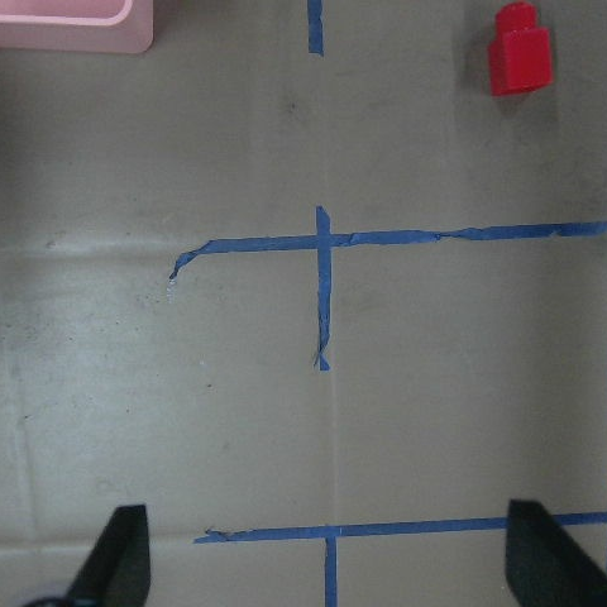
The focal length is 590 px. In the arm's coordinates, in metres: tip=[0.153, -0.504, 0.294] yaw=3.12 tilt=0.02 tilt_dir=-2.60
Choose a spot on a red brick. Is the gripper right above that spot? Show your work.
Red brick: at (520, 51)
Going straight down, the gripper lands at: (291, 338)
Gap right in the picture ≈ 0.158 m
Gap up in the picture ≈ 0.200 m
Picture right, in the arm's axes = (cos(yaw), sin(yaw)) = (cos(3.12), sin(3.12)) = (-1.000, 0.022)
Picture up, in the arm's axes = (-sin(yaw), cos(yaw)) = (-0.022, -1.000)
Move = gap right × picture right + gap up × picture up = 0.158 × (-1.000, 0.022) + 0.200 × (-0.022, -1.000) = (-0.162, -0.197) m
Target = tip + move = (0.153, -0.504) + (-0.162, -0.197) = (-0.009, -0.701) m
Distance to move = √((-0.162)² + (-0.197)²) = 0.255 m
Lined up (within 0.02 m)? 0.255 ≥ 0.02, so no
